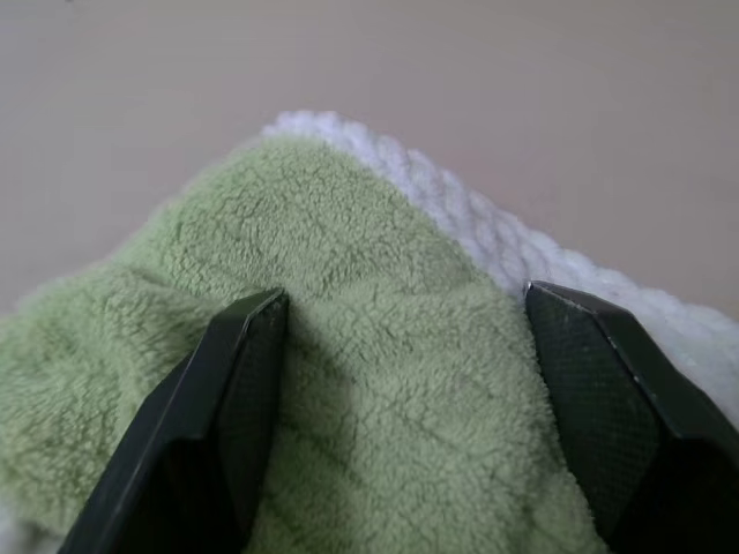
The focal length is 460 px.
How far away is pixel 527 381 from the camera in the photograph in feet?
0.270

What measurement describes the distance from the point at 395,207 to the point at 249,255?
0.034 metres

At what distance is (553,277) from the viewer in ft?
0.339

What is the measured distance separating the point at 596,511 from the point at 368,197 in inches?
2.88

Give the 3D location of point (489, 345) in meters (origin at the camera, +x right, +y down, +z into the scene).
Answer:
(0.024, 0.013, 0.086)

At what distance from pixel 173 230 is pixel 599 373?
0.295 ft

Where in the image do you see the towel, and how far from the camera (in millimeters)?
[370, 381], 84 millimeters

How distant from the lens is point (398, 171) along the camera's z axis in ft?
0.369

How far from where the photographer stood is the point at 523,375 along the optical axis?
8.3 centimetres

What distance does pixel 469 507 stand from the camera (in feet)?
0.227

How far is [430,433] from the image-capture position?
76 millimetres

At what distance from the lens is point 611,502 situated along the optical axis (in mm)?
64

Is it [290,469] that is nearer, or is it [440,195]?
[290,469]

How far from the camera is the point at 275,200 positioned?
10.7 cm

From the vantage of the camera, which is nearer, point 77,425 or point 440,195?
point 77,425

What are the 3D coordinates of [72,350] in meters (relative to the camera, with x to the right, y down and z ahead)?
(-0.053, 0.014, 0.083)

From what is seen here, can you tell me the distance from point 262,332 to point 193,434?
22mm
